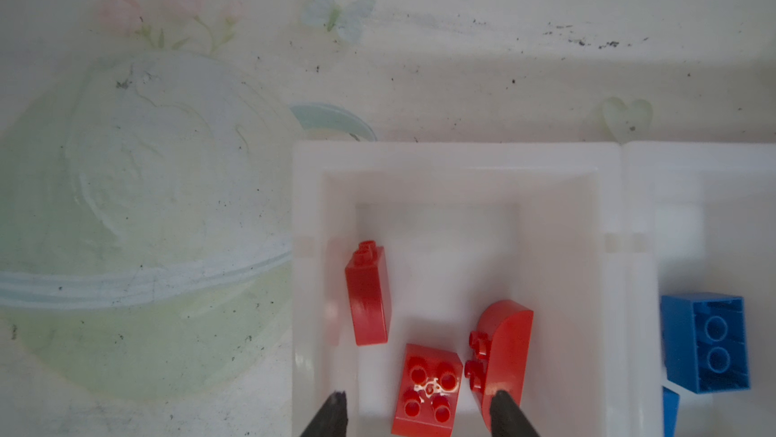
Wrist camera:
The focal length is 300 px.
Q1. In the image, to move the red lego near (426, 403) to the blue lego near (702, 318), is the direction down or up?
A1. up

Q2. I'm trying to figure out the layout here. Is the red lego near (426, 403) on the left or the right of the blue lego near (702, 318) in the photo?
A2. left

